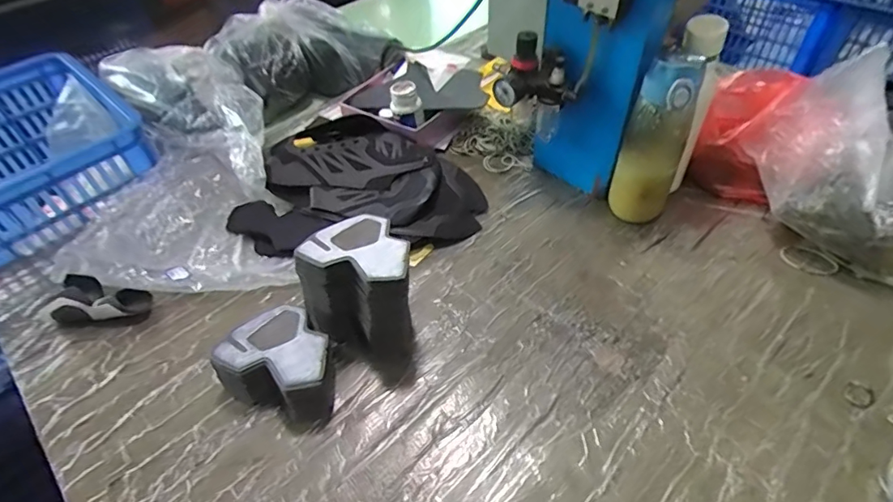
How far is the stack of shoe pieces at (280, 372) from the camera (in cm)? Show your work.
Opposite edges: (212, 365), (334, 365)
True size: about 13.5 cm
Size in pixels = 334 - 212 = 122 px
Focal length: about 500 px
Distance = focal length * true size / size in pixels = 500 * 13.5 / 122 = 55.3 cm
